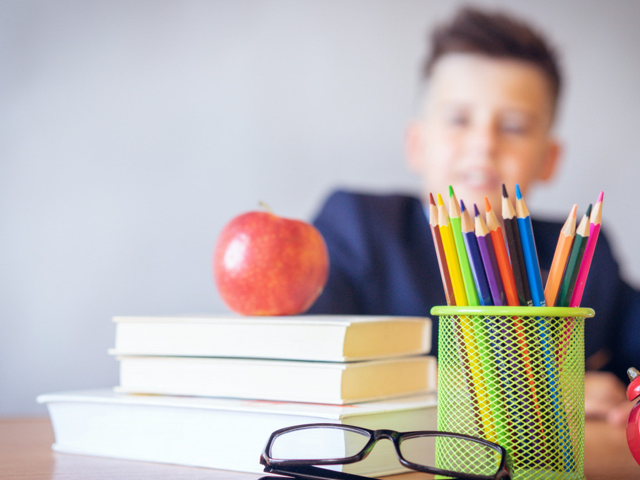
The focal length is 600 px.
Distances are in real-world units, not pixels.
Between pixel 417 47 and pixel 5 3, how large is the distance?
88cm

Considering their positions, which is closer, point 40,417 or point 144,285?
point 40,417

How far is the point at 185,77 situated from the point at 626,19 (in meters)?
1.11

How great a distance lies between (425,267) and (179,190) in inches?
21.7

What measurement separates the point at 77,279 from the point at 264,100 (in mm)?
546

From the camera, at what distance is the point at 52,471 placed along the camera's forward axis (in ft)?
1.34

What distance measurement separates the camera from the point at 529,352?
0.33 m

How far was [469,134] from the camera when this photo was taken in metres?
1.17

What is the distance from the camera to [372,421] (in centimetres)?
39

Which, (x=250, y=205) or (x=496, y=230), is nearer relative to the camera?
(x=496, y=230)

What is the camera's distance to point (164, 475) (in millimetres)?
389

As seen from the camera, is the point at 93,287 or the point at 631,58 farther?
the point at 631,58

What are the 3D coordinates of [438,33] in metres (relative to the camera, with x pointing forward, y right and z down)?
(1.34, 0.27, -0.46)

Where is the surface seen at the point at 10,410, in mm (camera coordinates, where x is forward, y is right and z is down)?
(1199, -598, 329)

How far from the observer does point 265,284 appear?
0.49 metres

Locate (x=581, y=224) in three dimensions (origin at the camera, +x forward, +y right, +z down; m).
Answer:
(0.34, 0.15, -0.01)

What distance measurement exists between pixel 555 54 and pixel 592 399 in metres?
0.87

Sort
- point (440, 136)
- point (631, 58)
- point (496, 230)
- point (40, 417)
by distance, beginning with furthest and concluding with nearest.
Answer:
point (631, 58) > point (440, 136) > point (40, 417) > point (496, 230)

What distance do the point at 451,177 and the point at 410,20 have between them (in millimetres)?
475

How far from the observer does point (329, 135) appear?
1382mm

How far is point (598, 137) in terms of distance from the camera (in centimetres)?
147

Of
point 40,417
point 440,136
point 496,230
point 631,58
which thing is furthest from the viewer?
point 631,58

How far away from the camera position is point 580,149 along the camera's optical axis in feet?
4.80
